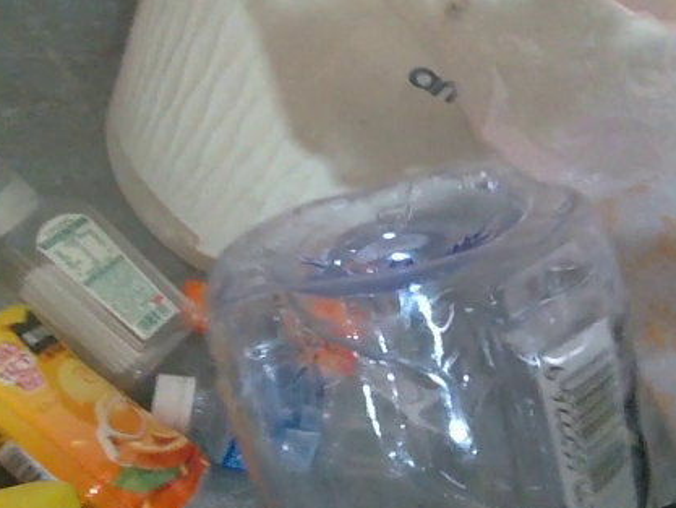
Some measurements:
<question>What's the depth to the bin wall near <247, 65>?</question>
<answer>293 mm</answer>
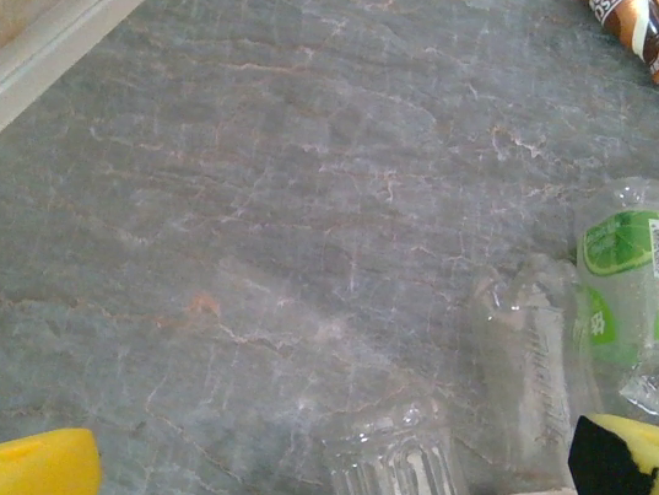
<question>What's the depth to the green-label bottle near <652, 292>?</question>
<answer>243 mm</answer>
